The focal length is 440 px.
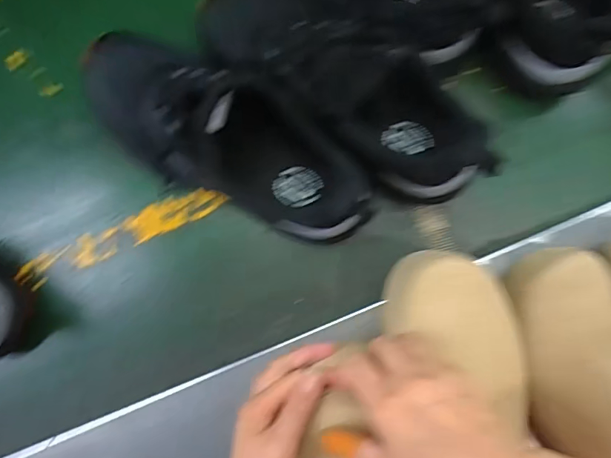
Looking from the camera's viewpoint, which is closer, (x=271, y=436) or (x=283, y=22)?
(x=271, y=436)

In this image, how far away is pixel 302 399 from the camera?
13.19 inches

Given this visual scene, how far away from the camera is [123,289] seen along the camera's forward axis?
476mm

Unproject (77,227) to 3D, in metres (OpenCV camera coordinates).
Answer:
(-0.292, -0.001, 0.558)

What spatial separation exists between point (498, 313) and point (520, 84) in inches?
10.24

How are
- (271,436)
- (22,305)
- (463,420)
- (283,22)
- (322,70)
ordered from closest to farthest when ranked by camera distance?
1. (463,420)
2. (271,436)
3. (322,70)
4. (283,22)
5. (22,305)

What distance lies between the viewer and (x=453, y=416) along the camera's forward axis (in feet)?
0.847

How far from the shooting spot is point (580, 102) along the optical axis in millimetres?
550

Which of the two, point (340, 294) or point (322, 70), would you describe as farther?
point (340, 294)

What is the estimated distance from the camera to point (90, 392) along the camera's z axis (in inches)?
19.06

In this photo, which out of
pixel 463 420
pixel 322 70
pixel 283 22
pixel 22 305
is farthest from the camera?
pixel 22 305

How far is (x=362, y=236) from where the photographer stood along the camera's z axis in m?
0.469

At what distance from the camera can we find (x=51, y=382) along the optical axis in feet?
1.578

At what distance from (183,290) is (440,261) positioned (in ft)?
0.889

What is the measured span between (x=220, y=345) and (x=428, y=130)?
1.016ft

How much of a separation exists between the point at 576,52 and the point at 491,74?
0.083 meters

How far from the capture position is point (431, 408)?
0.262 m

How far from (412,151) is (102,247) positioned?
0.341 m

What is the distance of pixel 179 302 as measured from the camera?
478mm

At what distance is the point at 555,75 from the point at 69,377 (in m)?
0.598

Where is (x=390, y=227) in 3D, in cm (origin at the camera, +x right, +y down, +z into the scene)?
(9.0, -0.2, 47.4)

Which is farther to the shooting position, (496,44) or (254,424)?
(496,44)

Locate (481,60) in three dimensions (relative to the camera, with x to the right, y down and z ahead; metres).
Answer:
(0.187, -0.179, 0.474)
